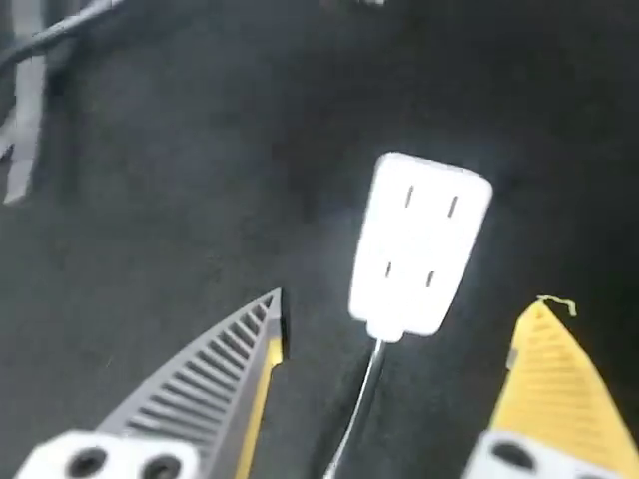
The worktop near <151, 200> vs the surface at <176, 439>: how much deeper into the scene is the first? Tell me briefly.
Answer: The worktop near <151, 200> is farther by 82mm.
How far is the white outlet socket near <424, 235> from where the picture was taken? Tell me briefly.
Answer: 135mm, roughly.
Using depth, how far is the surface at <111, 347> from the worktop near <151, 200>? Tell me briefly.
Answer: Around 62mm, point to point.
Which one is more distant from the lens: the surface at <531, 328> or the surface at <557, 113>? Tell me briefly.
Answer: The surface at <557, 113> is the more distant one.
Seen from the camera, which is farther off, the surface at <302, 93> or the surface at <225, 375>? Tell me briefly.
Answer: The surface at <302, 93> is deeper.
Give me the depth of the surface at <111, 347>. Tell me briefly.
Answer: I'd say 177mm.
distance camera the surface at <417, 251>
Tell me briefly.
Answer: Its depth is about 137mm.
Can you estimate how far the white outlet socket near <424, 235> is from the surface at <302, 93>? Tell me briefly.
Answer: They're about 59mm apart.
